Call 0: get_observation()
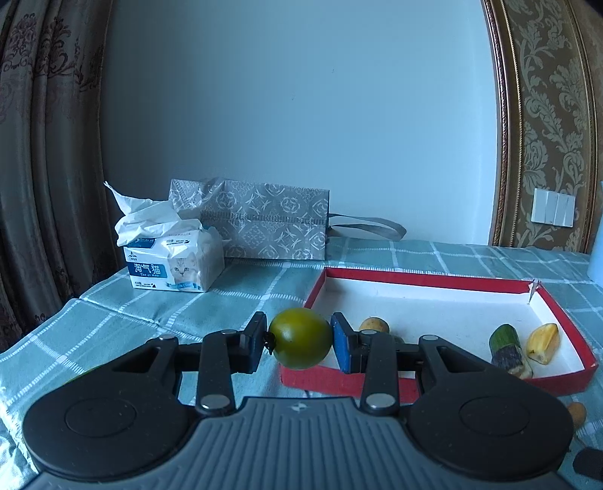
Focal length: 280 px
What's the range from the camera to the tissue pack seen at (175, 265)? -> around 35.9 cm
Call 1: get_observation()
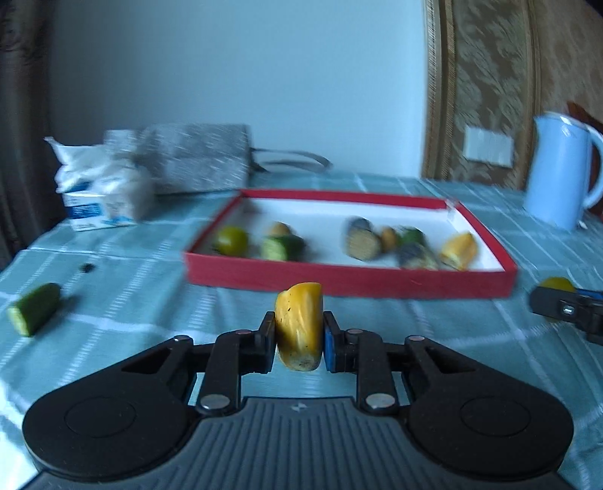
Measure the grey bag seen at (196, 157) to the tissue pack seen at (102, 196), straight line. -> around 18.6 cm
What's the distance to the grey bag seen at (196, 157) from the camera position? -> around 46.1 cm
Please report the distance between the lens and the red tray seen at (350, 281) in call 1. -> around 22.5 cm
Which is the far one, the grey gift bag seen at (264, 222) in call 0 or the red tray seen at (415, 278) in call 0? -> the grey gift bag
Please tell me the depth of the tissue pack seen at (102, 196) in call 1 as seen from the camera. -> around 33.7 cm
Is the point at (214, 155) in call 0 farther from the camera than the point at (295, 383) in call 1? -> yes
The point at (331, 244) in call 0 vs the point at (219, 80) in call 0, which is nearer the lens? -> the point at (331, 244) in call 0
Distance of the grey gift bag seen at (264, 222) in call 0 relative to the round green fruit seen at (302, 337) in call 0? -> around 36.6 cm
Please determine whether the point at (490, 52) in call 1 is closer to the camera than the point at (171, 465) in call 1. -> no
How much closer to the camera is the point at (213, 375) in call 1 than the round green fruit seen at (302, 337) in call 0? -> 5.5 cm
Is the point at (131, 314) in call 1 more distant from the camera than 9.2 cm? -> yes
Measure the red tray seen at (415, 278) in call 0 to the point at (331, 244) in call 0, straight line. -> around 23.0 cm
